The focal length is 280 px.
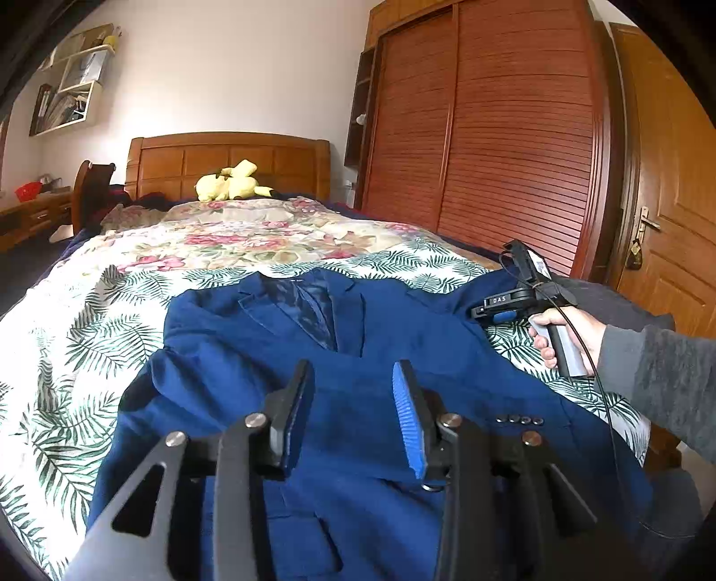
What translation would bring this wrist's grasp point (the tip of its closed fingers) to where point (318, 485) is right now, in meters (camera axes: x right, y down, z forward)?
(-0.025, 0.094, 0.025)

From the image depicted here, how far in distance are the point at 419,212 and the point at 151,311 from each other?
122.2cm

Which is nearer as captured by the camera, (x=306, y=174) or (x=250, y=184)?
(x=250, y=184)

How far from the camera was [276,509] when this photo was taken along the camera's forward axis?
0.427 ft

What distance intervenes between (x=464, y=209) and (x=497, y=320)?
0.760 m

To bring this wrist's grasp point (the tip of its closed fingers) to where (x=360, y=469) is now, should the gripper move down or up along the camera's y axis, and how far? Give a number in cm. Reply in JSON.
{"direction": "down", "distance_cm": 8.8}

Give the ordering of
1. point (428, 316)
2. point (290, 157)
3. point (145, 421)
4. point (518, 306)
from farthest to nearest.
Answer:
point (290, 157)
point (428, 316)
point (518, 306)
point (145, 421)

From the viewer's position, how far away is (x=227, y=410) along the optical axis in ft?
0.666

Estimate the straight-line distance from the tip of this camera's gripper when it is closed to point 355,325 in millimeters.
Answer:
279

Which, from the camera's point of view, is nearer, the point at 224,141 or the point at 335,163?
the point at 224,141

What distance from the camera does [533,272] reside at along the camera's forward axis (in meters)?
0.339

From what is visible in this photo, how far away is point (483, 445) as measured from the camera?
0.214 ft

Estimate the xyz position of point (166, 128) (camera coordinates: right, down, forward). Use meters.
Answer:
(-1.262, -1.131, 1.246)

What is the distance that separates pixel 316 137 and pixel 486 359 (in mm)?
2030

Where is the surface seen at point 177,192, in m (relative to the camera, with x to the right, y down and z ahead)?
(-1.118, -0.661, 1.380)

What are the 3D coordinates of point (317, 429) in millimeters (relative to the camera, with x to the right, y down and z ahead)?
(-30, 107, 203)

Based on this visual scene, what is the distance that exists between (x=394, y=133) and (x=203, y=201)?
1164 millimetres

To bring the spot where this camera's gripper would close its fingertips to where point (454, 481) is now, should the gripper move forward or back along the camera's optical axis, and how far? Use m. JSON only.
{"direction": "back", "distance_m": 0.076}

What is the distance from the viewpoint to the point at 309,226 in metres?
1.149

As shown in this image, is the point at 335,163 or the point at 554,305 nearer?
the point at 554,305

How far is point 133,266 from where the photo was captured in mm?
524

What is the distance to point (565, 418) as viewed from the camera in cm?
21.4

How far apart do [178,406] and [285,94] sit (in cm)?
211.3

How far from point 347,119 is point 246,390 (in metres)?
2.226

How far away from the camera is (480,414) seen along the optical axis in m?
0.239

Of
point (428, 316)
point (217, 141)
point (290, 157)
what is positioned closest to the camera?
point (428, 316)

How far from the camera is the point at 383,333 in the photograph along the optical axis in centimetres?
39.8
